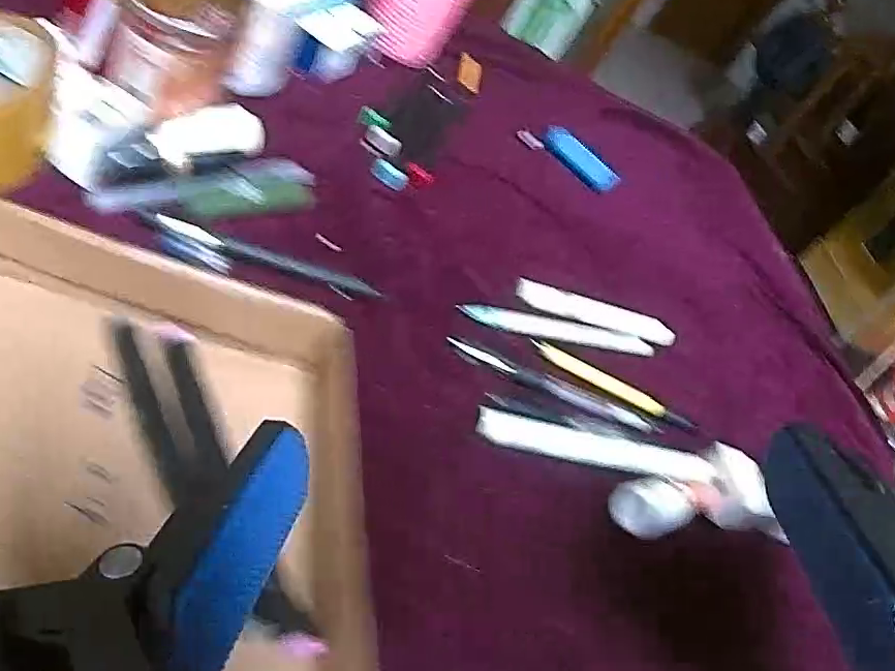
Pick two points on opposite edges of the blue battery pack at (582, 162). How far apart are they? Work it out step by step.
Real size: about 8.6 cm
Endpoints: (547, 129), (611, 188)
Size in the image = sqrt((611 - 547)^2 + (188 - 129)^2) = 87 px
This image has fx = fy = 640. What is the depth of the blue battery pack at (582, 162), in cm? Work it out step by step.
Distance from the camera = focal length * real size / size in the image = 640 * 8.6 / 87 = 63.3 cm
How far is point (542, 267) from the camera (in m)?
0.471
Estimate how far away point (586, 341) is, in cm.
43.2
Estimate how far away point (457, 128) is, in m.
0.548
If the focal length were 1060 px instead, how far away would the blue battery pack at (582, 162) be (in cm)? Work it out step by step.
Distance from the camera = focal length * real size / size in the image = 1060 * 8.6 / 87 = 104.8 cm
